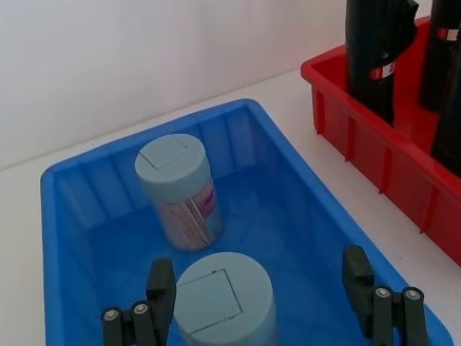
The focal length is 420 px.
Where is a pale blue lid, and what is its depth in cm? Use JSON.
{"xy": [172, 169], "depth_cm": 27.1}
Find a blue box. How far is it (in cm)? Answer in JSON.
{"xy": [283, 218], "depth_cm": 32.9}
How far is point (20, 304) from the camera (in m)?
0.31
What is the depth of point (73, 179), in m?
0.31
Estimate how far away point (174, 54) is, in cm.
43.7
